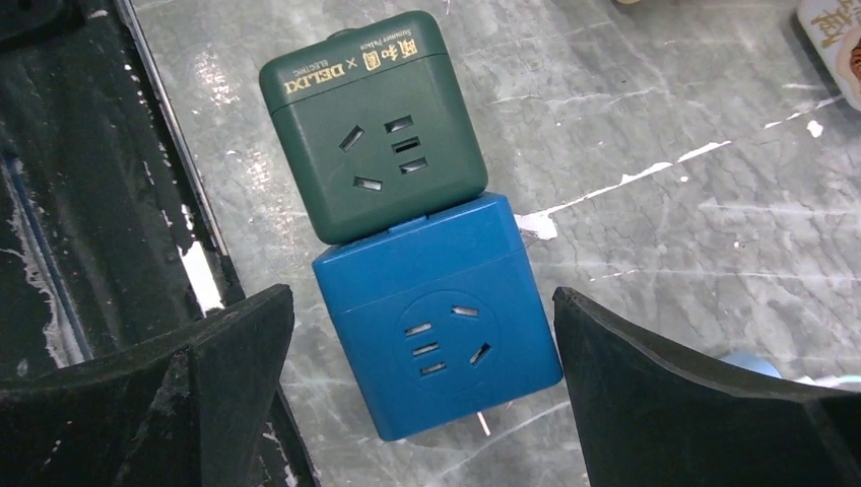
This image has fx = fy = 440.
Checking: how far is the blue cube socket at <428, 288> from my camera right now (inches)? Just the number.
4.9
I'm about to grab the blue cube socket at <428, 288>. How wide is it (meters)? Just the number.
0.057
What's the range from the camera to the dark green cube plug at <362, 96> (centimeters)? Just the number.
12.7
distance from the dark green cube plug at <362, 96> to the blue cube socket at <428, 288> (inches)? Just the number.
2.3
